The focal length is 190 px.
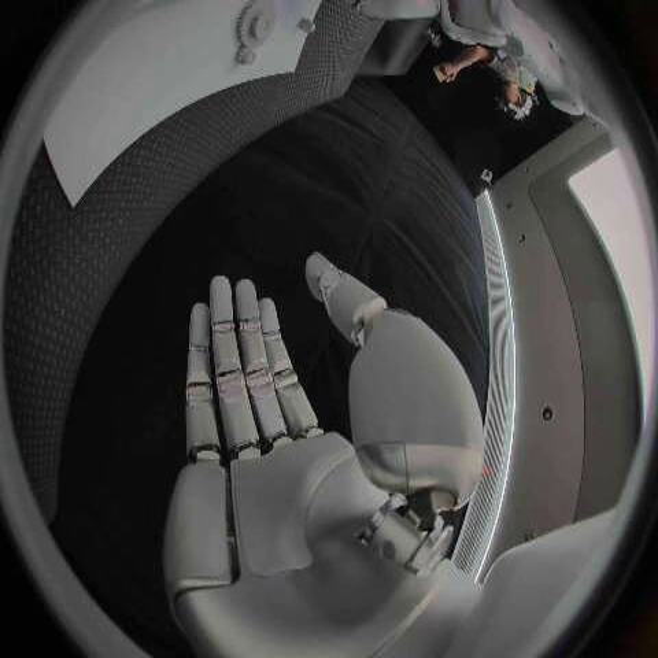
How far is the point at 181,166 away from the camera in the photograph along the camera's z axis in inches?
6.89

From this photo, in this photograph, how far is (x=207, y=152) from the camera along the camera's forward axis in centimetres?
20.7

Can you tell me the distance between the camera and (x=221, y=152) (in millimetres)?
235

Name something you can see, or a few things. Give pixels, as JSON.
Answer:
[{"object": "board", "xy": [165, 82]}]
